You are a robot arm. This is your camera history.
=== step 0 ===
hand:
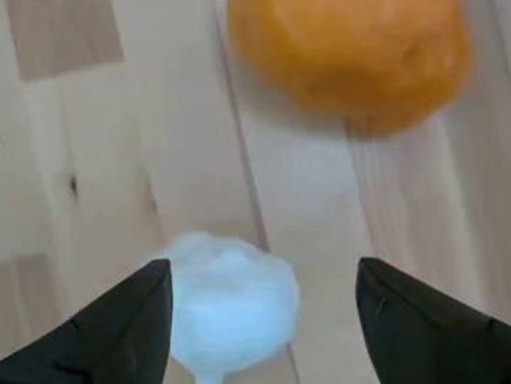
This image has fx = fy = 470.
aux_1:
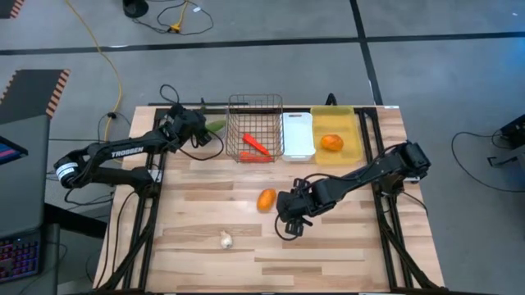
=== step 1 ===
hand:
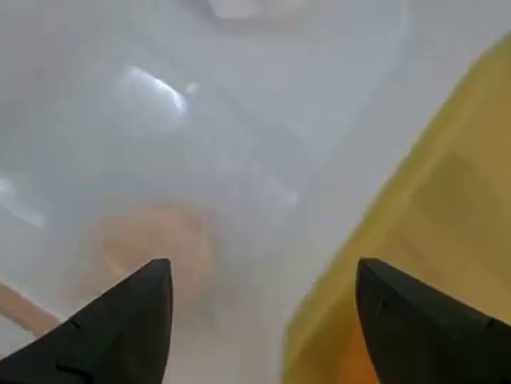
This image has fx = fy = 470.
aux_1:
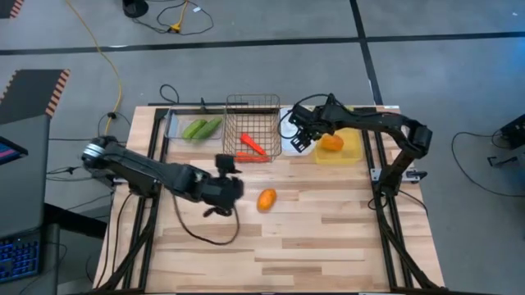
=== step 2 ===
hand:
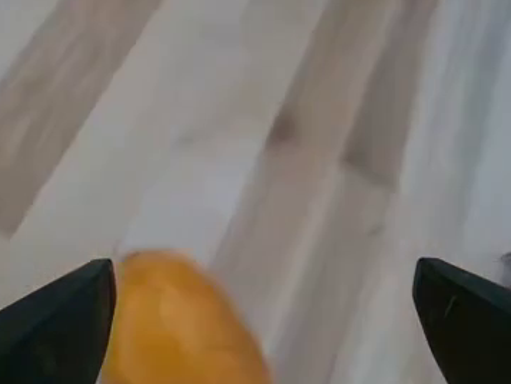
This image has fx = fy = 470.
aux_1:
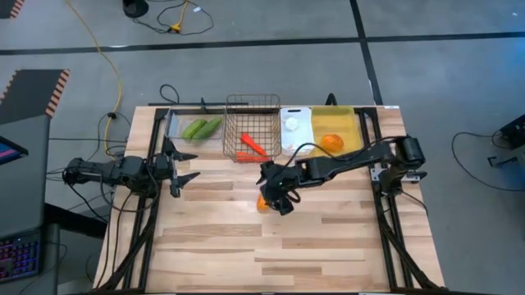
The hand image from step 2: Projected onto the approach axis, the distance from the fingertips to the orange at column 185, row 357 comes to 3.3cm.
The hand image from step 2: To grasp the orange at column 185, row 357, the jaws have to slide left.
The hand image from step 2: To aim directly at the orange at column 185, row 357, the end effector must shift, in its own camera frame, down.
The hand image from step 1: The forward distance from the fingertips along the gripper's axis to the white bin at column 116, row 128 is 9.4cm.
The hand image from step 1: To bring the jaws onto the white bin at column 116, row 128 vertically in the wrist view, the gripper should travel 1.7cm up.
